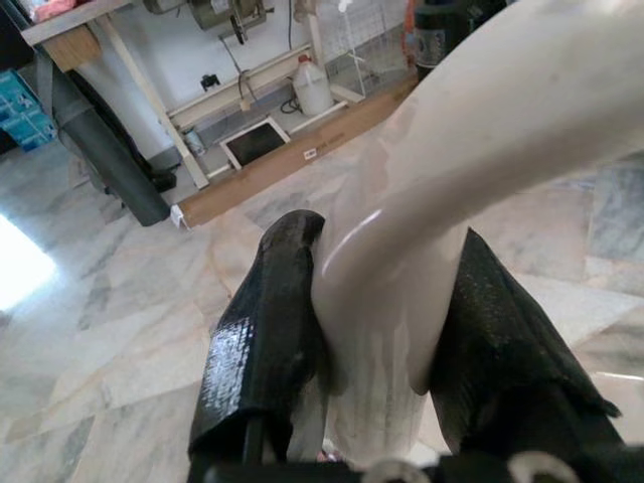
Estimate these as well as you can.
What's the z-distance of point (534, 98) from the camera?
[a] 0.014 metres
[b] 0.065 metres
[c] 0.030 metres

[b]

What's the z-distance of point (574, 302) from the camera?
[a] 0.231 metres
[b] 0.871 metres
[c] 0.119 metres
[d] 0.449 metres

[b]

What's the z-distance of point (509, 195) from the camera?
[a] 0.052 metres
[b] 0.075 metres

[b]

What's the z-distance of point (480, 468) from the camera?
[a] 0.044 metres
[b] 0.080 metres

[b]

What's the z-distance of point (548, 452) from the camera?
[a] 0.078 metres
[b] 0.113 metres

[a]

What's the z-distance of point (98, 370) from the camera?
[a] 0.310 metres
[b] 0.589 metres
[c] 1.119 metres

[c]

